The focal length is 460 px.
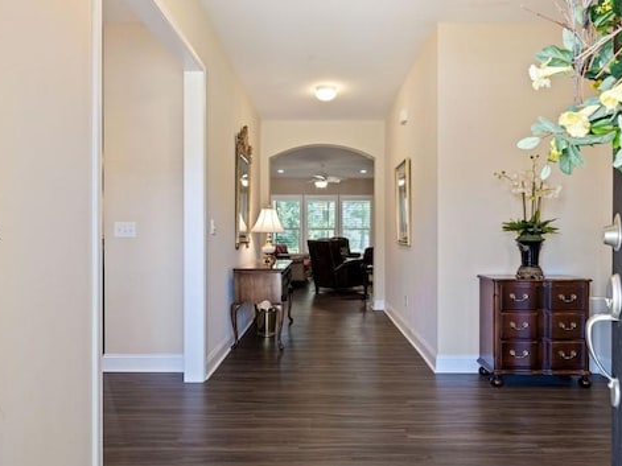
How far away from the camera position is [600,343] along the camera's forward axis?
357cm

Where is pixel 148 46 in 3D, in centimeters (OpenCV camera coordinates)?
(-127, -146, 367)

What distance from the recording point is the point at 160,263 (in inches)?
144

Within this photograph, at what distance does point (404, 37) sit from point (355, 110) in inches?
87.4

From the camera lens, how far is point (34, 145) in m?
1.43

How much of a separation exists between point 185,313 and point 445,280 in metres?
2.02

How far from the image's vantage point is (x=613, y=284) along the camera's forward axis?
957 mm

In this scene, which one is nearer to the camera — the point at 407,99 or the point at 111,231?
the point at 111,231

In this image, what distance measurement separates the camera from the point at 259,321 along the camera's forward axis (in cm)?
517

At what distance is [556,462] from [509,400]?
33.1 inches

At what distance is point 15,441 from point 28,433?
5 centimetres

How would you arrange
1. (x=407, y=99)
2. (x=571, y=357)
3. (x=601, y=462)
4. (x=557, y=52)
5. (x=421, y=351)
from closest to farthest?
(x=557, y=52)
(x=601, y=462)
(x=571, y=357)
(x=421, y=351)
(x=407, y=99)

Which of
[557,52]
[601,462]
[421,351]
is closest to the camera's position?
[557,52]

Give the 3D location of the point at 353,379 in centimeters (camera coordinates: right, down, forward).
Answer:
(32, 110, 344)

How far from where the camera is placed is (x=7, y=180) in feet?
4.31

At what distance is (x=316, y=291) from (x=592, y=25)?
8120mm

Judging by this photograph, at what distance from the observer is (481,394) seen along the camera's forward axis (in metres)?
3.12

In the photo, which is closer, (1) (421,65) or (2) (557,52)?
(2) (557,52)

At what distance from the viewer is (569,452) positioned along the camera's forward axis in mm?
2270

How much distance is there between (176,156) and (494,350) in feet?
9.22

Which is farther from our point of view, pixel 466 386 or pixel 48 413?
pixel 466 386

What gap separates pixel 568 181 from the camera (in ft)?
11.9

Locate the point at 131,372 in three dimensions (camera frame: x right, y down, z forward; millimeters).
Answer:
(-1399, 1093, 3615)
